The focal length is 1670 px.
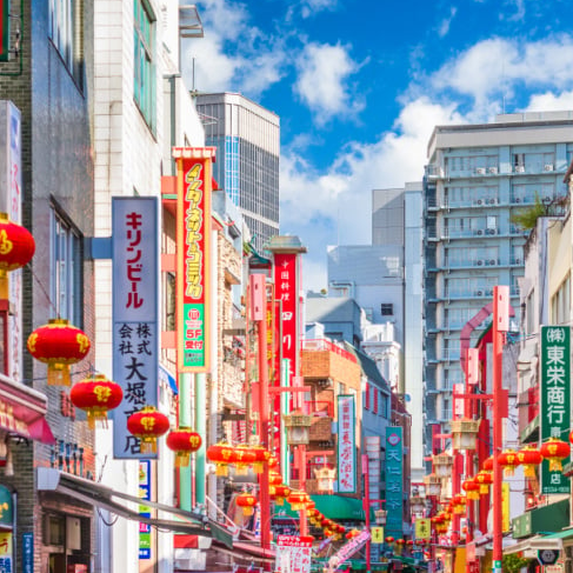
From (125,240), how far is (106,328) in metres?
6.17

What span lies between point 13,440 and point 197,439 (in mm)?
9455

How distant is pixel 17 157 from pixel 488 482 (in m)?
27.3

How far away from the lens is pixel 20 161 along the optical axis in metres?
22.8

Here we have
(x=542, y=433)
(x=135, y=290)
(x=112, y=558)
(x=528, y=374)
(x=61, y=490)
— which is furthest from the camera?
(x=528, y=374)

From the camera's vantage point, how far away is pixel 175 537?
4424 centimetres

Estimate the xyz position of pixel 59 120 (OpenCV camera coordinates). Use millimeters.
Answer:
(-3437, -2508, 25534)

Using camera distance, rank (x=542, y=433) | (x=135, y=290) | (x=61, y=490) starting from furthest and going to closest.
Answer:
1. (x=542, y=433)
2. (x=135, y=290)
3. (x=61, y=490)

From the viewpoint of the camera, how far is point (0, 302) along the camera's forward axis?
1734 cm

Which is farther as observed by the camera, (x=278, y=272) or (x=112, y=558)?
(x=278, y=272)

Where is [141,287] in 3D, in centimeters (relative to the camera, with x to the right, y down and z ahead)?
(-236, 2, 2736)

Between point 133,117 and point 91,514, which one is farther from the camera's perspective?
point 133,117

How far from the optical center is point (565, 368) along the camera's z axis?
4334 cm

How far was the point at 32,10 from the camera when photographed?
2345 cm

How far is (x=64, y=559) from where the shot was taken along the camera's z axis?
26.0 m

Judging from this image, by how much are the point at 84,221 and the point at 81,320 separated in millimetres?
1649

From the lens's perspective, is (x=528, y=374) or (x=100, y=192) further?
(x=528, y=374)

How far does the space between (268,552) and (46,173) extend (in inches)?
911

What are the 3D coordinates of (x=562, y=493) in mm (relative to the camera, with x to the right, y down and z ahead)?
(7875, 5893, 47129)

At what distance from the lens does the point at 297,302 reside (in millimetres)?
59830

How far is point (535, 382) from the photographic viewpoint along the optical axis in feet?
178

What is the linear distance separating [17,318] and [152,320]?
533 centimetres

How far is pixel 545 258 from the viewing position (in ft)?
175
